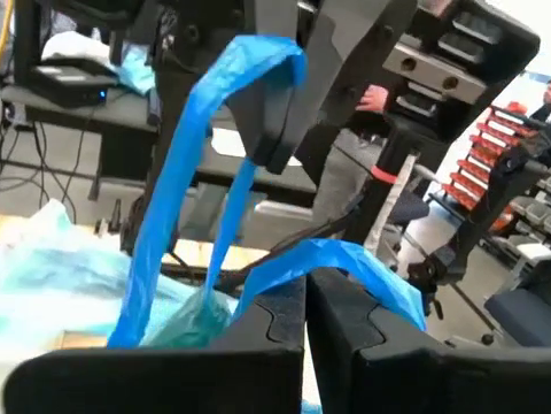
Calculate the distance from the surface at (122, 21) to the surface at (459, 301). Just about 291.3 centimeters.
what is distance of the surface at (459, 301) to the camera Its depth is about 261.2 centimeters.
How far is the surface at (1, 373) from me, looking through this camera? Depth: 19.6 centimeters.
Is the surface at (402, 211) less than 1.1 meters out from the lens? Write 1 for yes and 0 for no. 0
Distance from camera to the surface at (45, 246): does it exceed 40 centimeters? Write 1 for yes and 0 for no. 1
